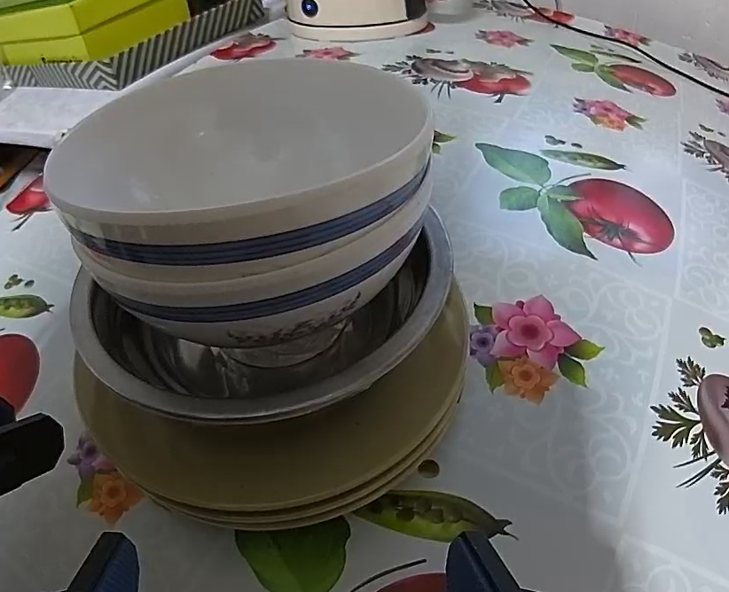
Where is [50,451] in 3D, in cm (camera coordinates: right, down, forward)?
(-9.7, 4.6, 14.4)

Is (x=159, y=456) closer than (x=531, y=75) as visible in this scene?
Yes

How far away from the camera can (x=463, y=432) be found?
197 millimetres

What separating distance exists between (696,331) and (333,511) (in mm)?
191

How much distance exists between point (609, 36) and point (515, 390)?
514 millimetres

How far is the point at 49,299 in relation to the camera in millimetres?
266

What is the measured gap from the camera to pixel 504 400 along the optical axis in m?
0.206

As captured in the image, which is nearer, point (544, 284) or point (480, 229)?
point (544, 284)

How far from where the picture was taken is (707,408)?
198mm

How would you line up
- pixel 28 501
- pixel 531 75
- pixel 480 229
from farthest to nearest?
1. pixel 531 75
2. pixel 480 229
3. pixel 28 501

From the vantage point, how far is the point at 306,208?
4.51 inches

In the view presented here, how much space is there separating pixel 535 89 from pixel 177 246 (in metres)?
0.379

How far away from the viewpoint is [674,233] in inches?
10.93

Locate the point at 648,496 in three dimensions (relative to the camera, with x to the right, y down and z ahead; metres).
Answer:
(0.109, 0.068, 0.174)

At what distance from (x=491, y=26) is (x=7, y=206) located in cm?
49.5

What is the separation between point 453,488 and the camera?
0.595ft

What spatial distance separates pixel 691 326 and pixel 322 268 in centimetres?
19.7

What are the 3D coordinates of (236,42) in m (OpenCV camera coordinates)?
(-0.122, -0.271, 0.516)

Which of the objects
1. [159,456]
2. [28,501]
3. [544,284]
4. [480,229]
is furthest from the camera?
[480,229]

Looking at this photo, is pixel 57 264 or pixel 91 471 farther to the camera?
pixel 57 264

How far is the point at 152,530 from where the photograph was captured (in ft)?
0.568

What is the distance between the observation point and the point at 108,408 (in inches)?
6.80

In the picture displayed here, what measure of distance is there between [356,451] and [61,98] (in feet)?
1.756
